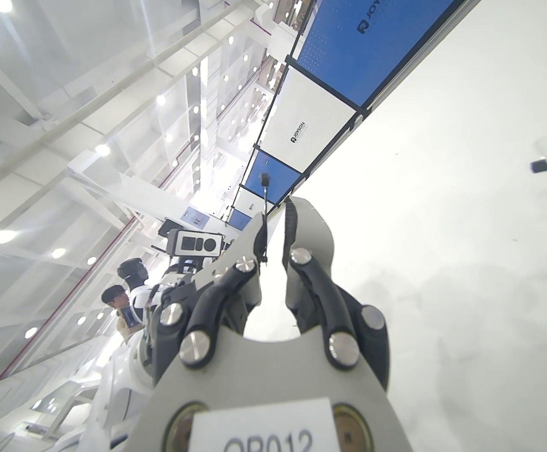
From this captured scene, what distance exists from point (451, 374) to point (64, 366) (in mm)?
10175

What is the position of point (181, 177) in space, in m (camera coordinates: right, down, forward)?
(-3.869, -1.576, 7.776)

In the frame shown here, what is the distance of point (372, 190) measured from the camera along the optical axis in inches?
11.55

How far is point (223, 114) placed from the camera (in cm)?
770.2

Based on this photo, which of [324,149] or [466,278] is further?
[324,149]

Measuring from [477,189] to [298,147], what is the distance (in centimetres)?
303.2

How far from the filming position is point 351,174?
385 mm

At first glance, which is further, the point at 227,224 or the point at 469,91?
the point at 227,224

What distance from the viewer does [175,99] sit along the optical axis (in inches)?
268.97

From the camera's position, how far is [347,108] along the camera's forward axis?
7.628 ft

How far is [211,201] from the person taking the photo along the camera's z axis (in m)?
7.764

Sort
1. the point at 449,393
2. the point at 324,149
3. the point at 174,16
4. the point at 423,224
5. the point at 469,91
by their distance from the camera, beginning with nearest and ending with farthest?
the point at 449,393
the point at 423,224
the point at 469,91
the point at 324,149
the point at 174,16

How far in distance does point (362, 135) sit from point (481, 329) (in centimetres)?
40.9

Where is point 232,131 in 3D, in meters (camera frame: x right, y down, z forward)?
(-1.790, -3.451, 7.795)

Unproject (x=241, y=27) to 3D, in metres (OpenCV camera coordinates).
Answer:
(-1.419, -7.467, 7.589)

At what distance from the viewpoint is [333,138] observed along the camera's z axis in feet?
8.852

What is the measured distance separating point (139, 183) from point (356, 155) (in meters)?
6.848

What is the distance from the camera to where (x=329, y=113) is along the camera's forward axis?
2430 mm

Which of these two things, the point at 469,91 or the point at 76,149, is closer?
the point at 469,91

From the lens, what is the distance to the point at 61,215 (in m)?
5.497

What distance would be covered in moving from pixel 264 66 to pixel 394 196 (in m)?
10.144

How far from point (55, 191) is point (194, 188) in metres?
3.889

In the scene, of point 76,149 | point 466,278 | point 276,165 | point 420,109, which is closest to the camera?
point 466,278
